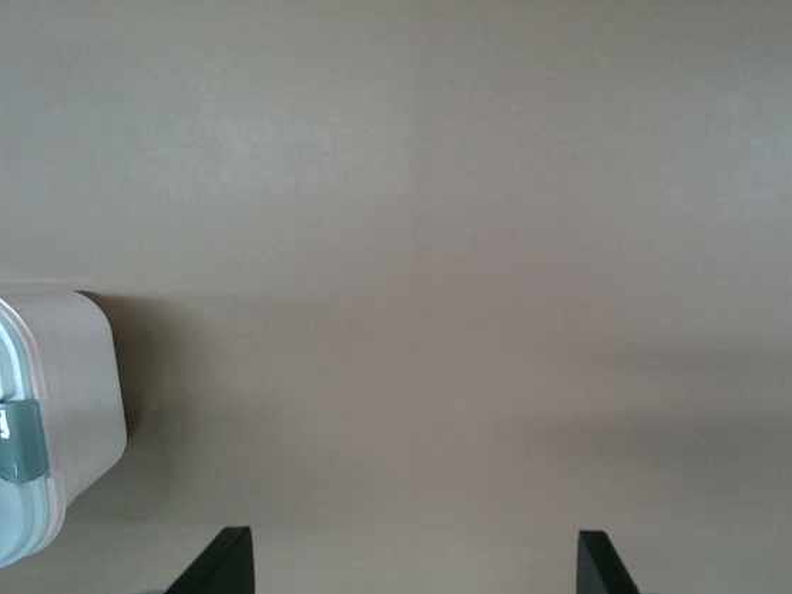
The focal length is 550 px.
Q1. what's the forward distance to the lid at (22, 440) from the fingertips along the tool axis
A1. 25.3cm

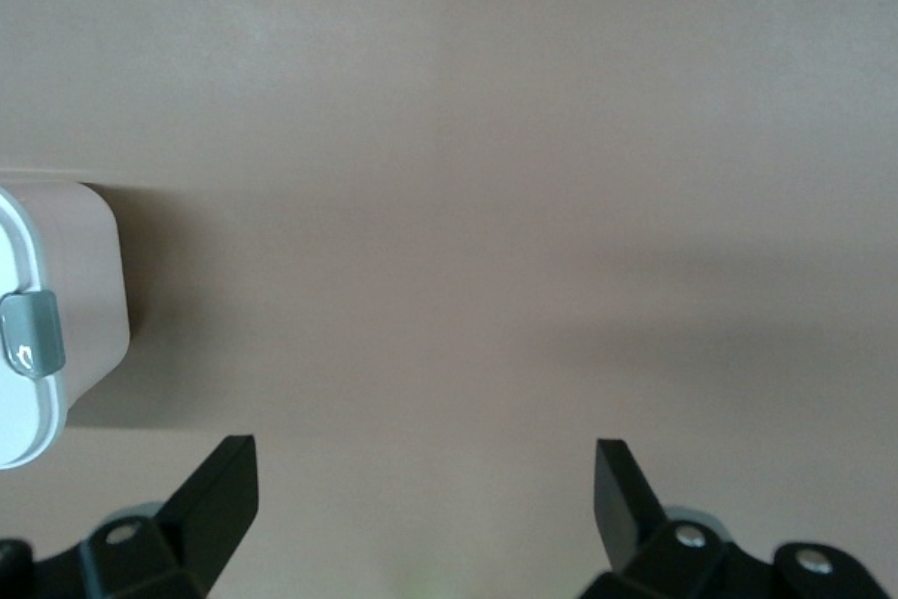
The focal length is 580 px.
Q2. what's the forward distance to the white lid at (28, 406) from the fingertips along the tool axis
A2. 26.2cm

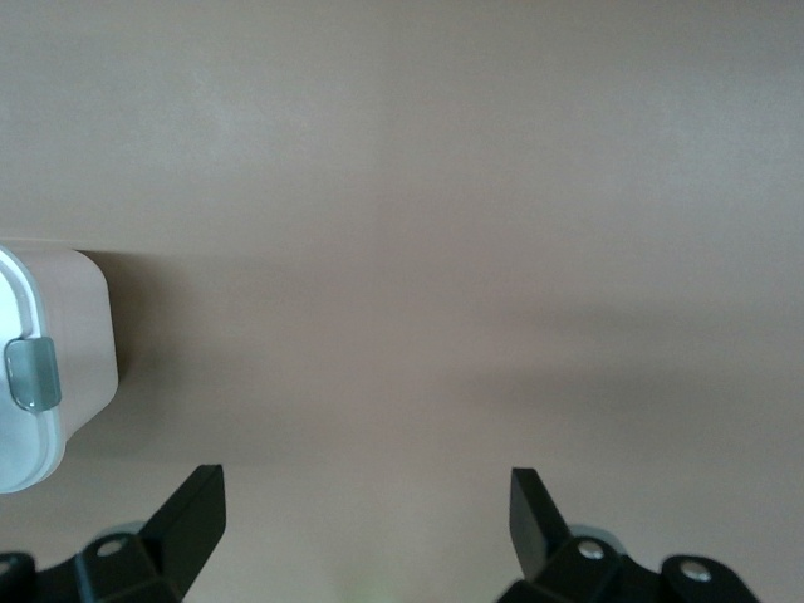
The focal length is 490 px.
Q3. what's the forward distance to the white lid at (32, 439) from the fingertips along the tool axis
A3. 26.2cm

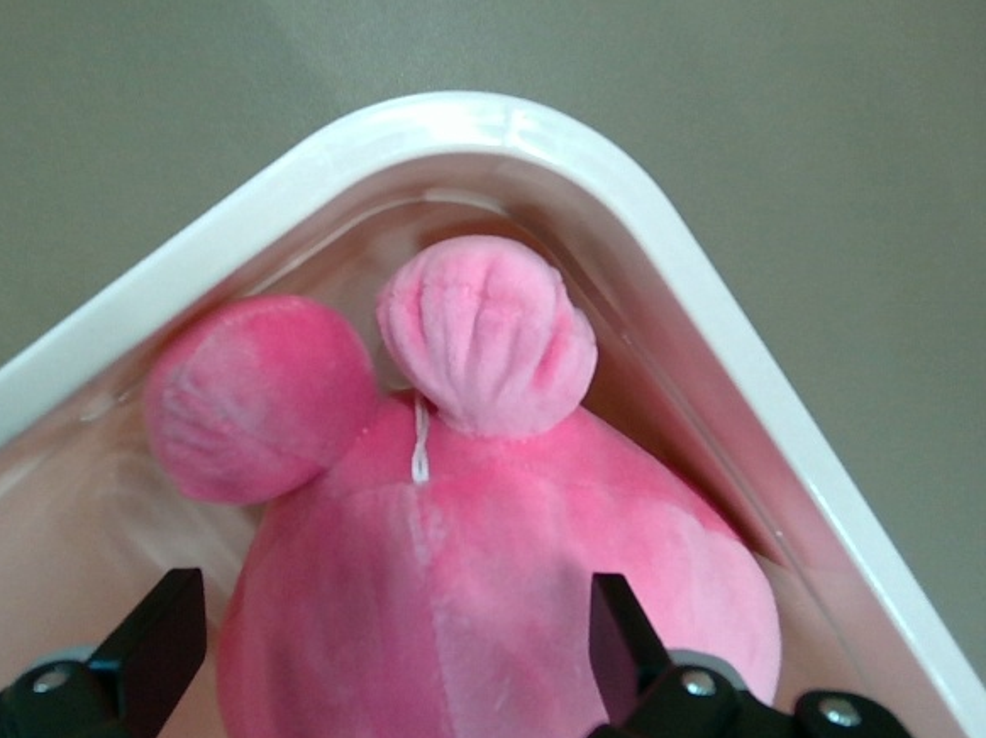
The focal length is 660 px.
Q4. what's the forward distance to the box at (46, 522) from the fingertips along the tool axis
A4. 6.5cm

